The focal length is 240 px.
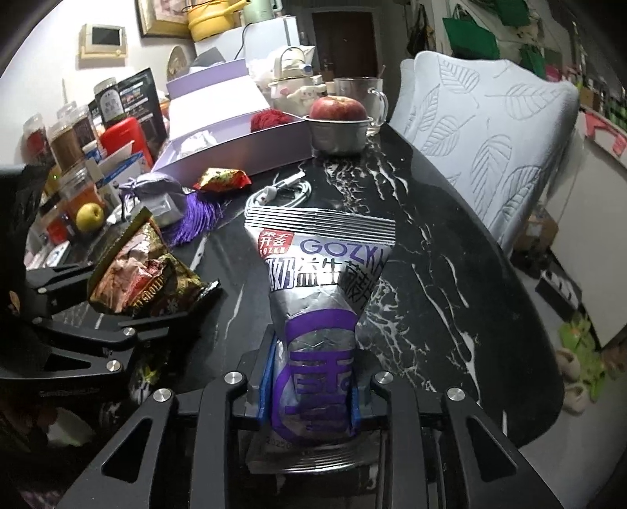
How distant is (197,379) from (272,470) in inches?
2.79

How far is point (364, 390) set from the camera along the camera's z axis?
72mm

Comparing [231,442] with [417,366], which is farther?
[417,366]

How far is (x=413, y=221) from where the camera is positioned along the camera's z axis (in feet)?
0.639

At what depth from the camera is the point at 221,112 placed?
0.418 m

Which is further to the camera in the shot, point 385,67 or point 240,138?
point 385,67

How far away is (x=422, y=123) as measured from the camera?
0.441 meters

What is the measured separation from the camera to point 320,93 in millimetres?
421

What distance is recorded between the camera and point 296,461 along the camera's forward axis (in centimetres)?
7.8

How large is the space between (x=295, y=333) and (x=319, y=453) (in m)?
0.060

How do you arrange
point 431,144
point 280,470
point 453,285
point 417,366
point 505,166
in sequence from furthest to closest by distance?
point 431,144 → point 505,166 → point 453,285 → point 417,366 → point 280,470

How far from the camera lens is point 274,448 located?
3.20 inches

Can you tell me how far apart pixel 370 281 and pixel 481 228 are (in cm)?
17.1

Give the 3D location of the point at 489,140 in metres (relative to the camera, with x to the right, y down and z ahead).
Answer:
(0.303, -0.212, 0.277)

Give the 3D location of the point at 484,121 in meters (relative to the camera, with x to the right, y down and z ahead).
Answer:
(0.310, -0.256, 0.280)

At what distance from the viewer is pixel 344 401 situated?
0.235ft

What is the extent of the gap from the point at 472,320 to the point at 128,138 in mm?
604

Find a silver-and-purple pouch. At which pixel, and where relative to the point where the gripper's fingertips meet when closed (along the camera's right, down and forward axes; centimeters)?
(317, 298), offset (0.2, -2.7, -5.5)
